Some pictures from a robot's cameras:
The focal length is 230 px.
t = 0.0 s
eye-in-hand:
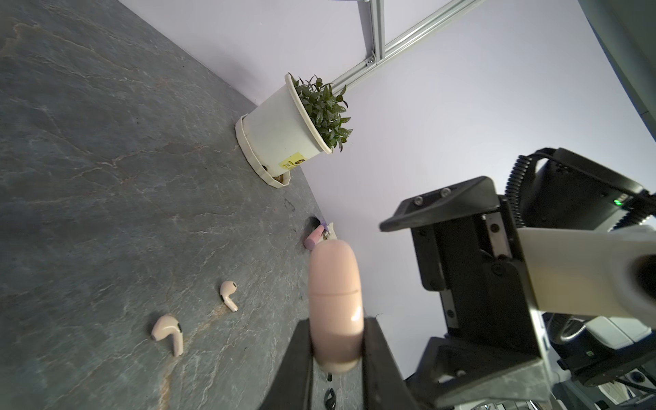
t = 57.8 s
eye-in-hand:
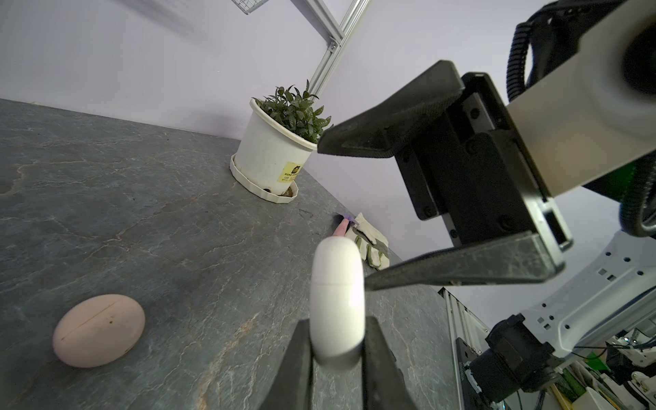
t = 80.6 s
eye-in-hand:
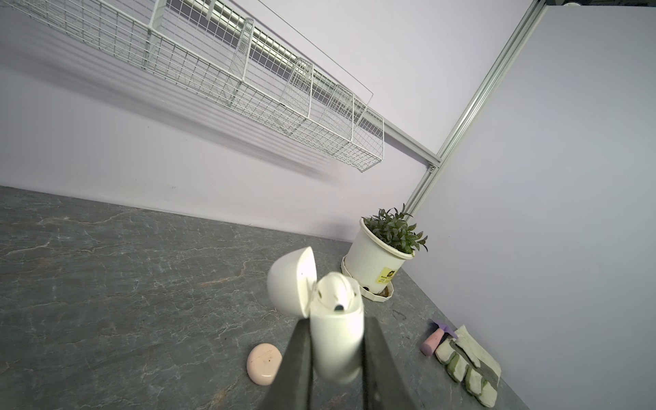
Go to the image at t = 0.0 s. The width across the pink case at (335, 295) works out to 19 millimeters.
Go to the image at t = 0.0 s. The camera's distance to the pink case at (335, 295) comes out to 80 millimeters.
